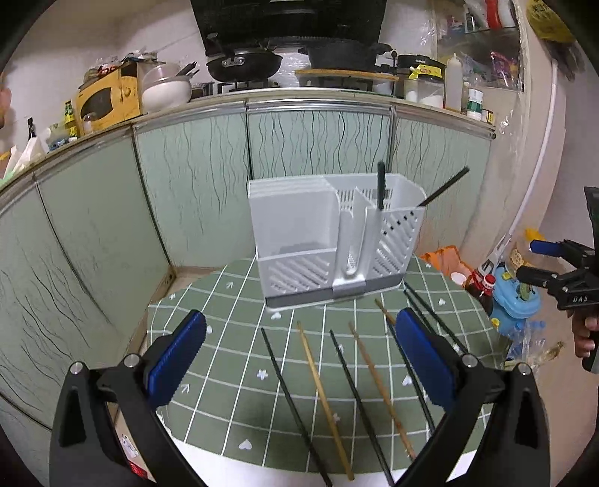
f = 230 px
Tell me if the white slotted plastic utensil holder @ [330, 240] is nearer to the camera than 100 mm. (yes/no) No
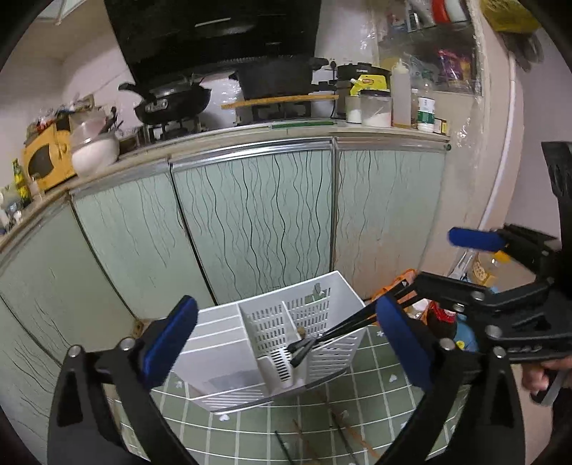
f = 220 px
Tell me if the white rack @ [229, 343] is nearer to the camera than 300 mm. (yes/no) Yes
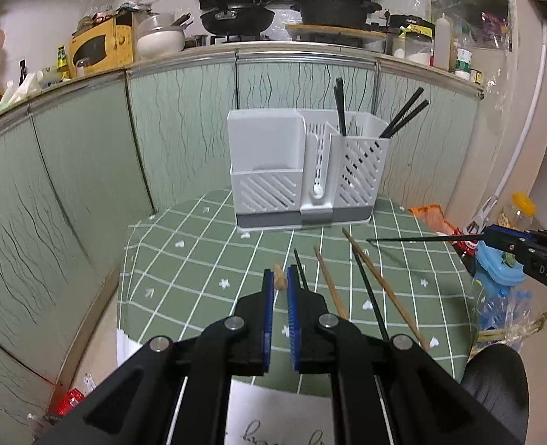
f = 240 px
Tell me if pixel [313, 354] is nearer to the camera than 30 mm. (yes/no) No
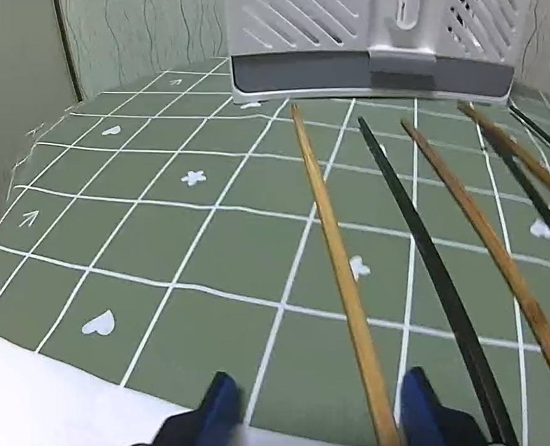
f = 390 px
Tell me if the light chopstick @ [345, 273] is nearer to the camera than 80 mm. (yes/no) No
